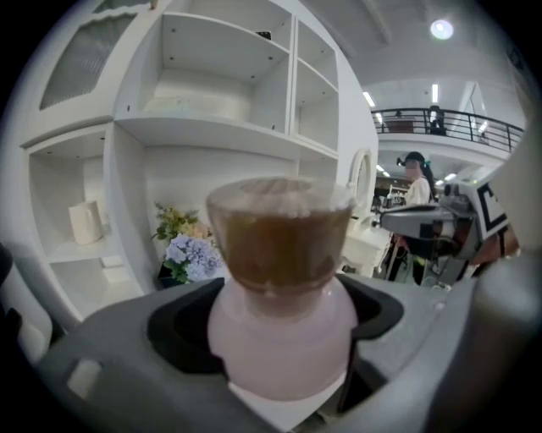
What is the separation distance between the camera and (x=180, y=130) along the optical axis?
0.754ft

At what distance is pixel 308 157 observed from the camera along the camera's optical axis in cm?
53.6

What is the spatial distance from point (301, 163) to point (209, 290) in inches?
27.83

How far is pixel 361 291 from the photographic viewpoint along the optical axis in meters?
0.066

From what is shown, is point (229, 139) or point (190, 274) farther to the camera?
point (229, 139)

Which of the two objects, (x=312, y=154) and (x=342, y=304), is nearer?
(x=342, y=304)

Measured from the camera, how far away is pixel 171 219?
349mm

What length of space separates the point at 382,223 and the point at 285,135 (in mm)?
310

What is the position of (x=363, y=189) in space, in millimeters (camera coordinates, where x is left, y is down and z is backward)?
(-1130, -318, -1407)

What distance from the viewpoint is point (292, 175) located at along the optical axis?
0.692 m

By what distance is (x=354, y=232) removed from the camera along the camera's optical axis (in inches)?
40.07

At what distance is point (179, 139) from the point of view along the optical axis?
0.960 feet

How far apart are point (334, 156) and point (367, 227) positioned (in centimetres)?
104.7

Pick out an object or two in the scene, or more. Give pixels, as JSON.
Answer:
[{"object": "bottle", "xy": [281, 339]}, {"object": "white shelves", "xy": [221, 77]}]

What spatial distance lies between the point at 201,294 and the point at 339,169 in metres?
0.613

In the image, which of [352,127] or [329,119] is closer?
[329,119]

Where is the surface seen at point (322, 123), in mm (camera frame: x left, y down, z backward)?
(-223, -423, -498)

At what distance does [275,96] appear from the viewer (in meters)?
0.315
